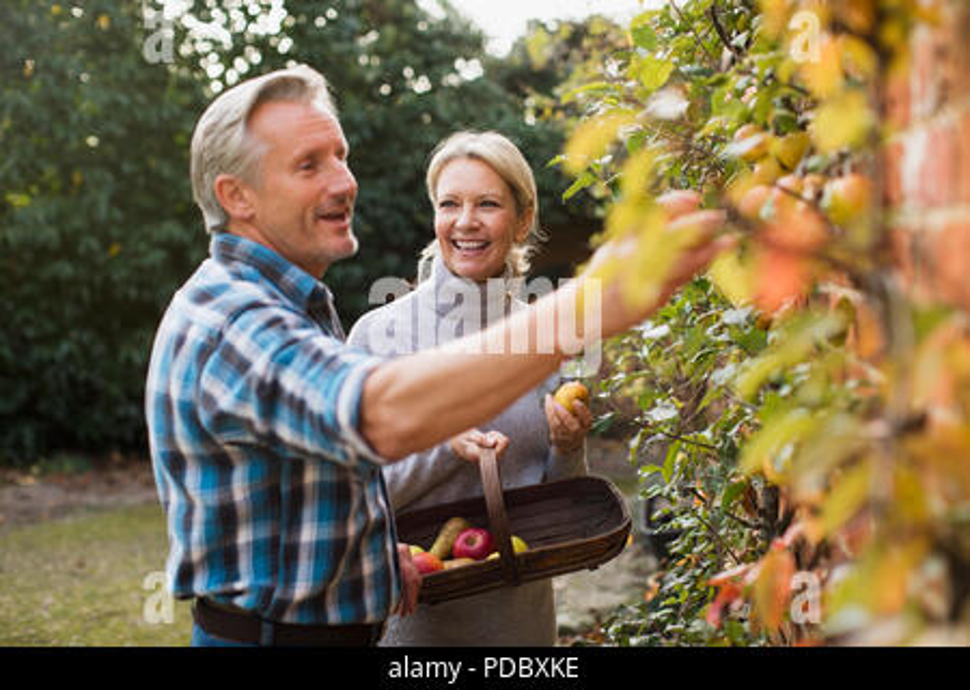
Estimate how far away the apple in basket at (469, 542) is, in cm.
221.7
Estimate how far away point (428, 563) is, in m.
2.08
